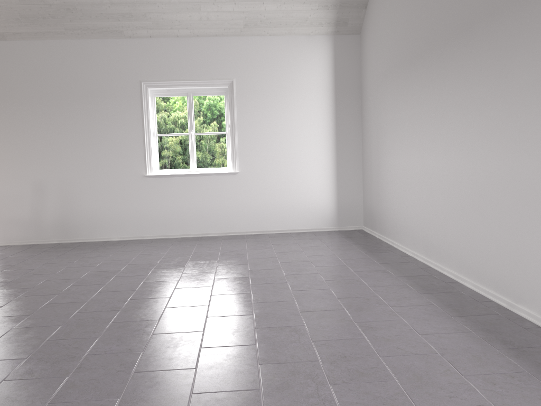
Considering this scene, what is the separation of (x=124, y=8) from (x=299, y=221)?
11.4 ft

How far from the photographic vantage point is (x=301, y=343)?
8.37 feet

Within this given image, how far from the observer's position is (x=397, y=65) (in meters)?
4.92

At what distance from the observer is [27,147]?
6.12 m

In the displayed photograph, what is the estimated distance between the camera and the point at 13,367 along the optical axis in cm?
237

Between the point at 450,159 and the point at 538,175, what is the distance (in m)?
1.11

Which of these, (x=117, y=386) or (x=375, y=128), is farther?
(x=375, y=128)

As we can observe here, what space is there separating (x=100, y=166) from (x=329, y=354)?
4757 millimetres

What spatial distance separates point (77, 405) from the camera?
6.47ft

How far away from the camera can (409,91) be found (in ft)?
15.1

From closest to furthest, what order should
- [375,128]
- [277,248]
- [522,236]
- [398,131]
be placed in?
1. [522,236]
2. [398,131]
3. [277,248]
4. [375,128]

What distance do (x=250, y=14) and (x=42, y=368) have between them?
15.9 ft

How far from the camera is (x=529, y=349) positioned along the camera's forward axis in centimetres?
237

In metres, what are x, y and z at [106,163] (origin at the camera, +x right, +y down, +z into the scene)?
(-2.17, -0.52, 6.21)

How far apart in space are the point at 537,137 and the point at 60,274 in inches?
159

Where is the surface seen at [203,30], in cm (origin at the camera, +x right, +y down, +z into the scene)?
(-86, -222, 606)

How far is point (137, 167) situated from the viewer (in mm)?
6239

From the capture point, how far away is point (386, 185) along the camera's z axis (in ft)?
17.7

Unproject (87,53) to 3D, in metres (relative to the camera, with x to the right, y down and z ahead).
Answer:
(-2.37, -1.93, 6.07)

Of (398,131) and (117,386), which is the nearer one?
(117,386)

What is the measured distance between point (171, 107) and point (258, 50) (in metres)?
1.40

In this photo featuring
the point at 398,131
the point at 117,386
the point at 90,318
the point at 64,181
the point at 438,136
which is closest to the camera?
the point at 117,386
